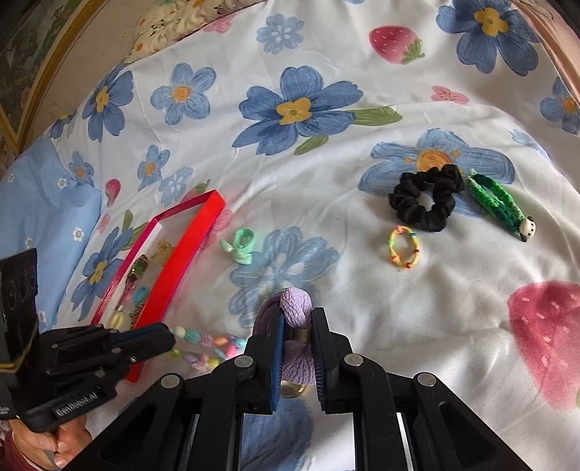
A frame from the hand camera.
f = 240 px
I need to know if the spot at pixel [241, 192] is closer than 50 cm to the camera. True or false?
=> true
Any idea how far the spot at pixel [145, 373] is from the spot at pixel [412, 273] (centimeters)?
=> 27.5 cm
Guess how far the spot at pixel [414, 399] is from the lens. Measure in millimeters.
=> 58 mm
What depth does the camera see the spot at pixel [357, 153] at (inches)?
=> 11.7 in
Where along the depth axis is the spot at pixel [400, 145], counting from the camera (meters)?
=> 0.274 m
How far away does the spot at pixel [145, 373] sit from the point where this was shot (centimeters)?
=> 19.3 cm
